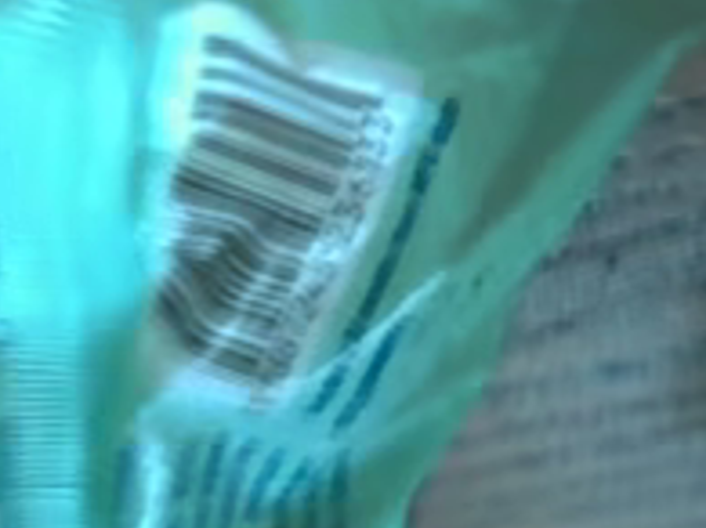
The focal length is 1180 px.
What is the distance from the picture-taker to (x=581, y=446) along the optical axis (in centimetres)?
11.5

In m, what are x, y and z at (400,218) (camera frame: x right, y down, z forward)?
(0.003, -0.003, 0.088)

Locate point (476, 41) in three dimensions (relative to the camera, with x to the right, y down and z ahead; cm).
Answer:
(0.8, -1.5, 8.5)

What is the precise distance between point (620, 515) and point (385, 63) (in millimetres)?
58

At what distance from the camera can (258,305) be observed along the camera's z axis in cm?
9.0

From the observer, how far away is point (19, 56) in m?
0.09

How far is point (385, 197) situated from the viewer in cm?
8.7

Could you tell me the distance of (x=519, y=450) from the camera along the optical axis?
4.60 inches

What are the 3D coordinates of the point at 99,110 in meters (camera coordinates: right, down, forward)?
(-0.019, -0.011, 0.086)

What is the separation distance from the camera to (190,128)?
0.09 m

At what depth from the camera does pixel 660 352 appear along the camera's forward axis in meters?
0.11

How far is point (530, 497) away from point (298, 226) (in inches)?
1.87

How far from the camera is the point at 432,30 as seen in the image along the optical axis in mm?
85

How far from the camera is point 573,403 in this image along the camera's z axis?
11.2cm
